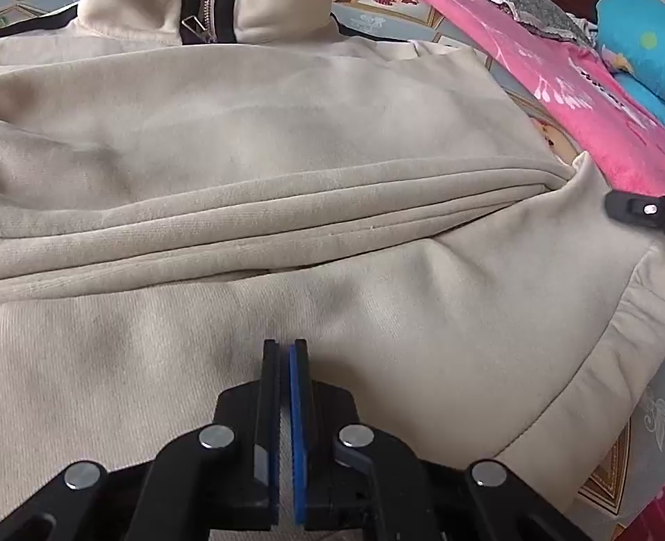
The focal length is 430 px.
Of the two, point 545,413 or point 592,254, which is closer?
point 545,413

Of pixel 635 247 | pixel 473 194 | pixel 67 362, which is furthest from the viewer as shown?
pixel 635 247

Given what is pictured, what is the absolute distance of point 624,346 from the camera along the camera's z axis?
16.8 centimetres

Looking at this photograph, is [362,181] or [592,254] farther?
[592,254]

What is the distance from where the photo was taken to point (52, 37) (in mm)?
215

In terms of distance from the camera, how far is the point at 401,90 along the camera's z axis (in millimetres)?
271

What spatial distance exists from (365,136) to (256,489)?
199 millimetres

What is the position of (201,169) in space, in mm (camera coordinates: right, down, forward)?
(-55, -43, 172)

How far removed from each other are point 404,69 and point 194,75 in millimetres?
168

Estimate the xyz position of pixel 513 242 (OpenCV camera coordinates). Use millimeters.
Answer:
(88, -13, 195)

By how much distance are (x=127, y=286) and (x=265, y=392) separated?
0.056 meters

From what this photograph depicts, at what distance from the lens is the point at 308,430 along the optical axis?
0.278 ft

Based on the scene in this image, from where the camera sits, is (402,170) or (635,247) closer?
(402,170)

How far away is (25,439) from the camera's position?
0.271ft

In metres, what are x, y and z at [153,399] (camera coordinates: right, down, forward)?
(-0.047, 0.035, 0.104)

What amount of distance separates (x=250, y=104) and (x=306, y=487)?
194 mm

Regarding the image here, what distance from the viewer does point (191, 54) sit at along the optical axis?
0.214 metres

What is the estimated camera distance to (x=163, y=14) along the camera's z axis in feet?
0.818

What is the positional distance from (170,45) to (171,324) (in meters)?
0.221

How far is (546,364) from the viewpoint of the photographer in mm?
152

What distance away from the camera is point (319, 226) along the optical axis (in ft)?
0.519

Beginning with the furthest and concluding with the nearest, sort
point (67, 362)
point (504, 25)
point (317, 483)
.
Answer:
point (504, 25), point (67, 362), point (317, 483)

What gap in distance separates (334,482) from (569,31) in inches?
48.70
